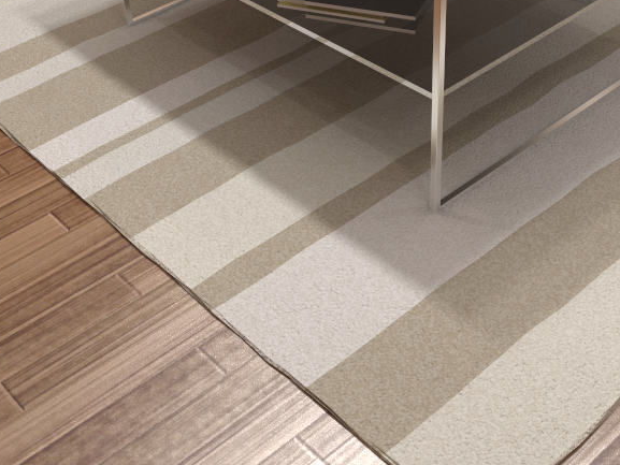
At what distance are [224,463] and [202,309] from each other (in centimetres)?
33

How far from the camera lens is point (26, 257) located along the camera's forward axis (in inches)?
72.9

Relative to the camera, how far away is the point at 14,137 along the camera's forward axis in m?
2.15

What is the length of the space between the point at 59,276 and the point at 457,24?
0.92 metres

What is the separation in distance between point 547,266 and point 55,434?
896 mm

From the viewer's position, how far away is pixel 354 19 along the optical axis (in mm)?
1925

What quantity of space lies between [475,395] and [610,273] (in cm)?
38

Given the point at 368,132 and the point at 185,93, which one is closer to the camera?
the point at 368,132

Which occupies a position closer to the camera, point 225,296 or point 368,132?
point 225,296

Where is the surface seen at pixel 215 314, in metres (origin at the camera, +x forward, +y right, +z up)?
(1.70, -0.17, -0.14)

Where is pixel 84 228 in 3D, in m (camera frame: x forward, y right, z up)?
(1.91, -0.45, 0.01)

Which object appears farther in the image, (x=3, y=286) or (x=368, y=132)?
(x=368, y=132)

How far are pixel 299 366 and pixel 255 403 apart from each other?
0.32 ft

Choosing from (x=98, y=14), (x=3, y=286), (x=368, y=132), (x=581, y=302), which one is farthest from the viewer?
(x=98, y=14)

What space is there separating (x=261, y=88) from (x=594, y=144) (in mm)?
767

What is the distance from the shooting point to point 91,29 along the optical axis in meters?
2.50

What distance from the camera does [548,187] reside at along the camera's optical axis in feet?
6.22

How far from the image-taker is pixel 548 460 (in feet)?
4.68

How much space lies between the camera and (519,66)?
2.24 m

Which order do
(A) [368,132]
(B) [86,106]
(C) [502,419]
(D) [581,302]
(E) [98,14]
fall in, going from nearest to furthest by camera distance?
1. (C) [502,419]
2. (D) [581,302]
3. (A) [368,132]
4. (B) [86,106]
5. (E) [98,14]

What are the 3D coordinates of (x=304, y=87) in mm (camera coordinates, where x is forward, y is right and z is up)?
(2226, -13, 341)

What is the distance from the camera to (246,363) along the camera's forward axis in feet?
5.29

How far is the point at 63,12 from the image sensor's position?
2583 millimetres
